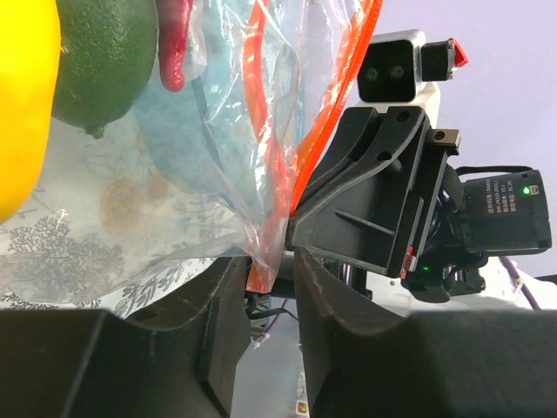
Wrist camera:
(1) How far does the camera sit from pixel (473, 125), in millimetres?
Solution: Approx. 624 millimetres.
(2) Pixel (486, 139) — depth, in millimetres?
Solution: Approx. 623 millimetres.
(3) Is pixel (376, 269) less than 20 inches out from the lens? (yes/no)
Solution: Yes.
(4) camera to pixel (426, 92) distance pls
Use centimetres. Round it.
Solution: Approx. 23 centimetres.
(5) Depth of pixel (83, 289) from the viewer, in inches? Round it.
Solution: Approx. 8 inches.
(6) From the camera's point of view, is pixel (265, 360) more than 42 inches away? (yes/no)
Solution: No.
